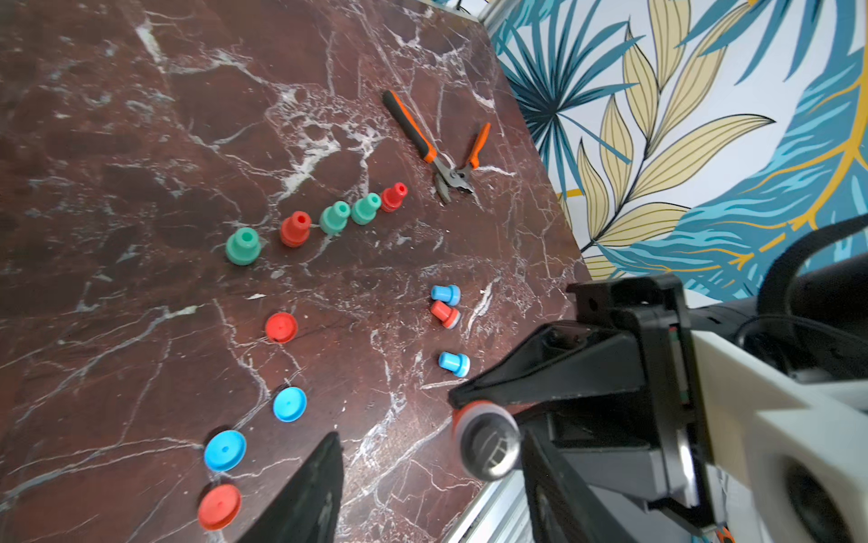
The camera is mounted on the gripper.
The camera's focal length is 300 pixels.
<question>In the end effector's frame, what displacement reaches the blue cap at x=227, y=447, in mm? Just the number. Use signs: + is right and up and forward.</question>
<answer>[-163, -138, 93]</answer>
